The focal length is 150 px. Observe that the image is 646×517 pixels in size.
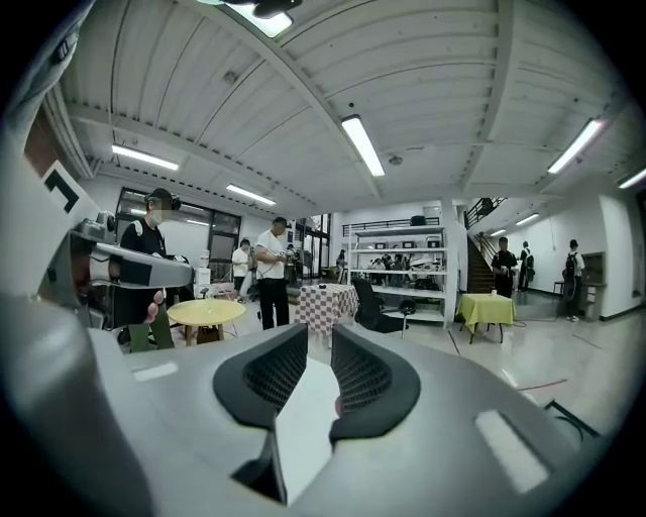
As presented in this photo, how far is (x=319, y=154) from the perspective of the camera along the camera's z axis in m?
2.29

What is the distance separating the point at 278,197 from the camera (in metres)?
4.01

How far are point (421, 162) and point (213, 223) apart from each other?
5560mm

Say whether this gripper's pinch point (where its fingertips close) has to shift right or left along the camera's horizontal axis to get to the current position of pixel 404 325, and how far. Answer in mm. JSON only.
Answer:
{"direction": "right", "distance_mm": 923}

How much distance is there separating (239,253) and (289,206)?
6.857 ft

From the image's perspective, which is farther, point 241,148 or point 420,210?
point 420,210

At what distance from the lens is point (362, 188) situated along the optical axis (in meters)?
3.33

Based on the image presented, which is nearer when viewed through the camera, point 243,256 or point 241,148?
point 241,148

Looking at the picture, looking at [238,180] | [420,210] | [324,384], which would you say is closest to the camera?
[324,384]

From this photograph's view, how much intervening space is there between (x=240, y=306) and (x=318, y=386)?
3.528 feet

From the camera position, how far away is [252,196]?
3.10 metres

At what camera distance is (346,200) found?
404.0cm

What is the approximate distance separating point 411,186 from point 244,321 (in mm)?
4433

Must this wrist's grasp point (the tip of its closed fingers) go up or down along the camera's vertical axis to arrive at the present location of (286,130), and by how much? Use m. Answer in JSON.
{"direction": "up", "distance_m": 1.743}

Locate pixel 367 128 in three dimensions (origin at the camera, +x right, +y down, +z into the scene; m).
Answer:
(0.620, -1.650, 1.659)

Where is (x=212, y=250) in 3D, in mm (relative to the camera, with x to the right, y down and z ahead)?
(-3391, -38, 4148)

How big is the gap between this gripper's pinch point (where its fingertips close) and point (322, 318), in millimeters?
2001

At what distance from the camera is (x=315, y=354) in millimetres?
1668

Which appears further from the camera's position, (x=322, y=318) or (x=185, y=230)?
(x=185, y=230)

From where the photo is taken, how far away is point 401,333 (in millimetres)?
2173

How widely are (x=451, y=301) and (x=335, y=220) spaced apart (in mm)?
5255

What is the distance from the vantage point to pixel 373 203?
12.034 feet

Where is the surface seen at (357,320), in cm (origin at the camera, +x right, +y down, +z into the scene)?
(44.6, 84.3, 175.1)

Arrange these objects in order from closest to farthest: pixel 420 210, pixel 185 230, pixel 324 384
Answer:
pixel 324 384 < pixel 185 230 < pixel 420 210

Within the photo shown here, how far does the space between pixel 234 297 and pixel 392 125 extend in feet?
16.15

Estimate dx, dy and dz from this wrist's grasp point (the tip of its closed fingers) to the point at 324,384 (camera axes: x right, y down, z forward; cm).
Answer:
(1.5, 30.4, 22.8)

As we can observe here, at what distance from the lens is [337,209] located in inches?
166.47
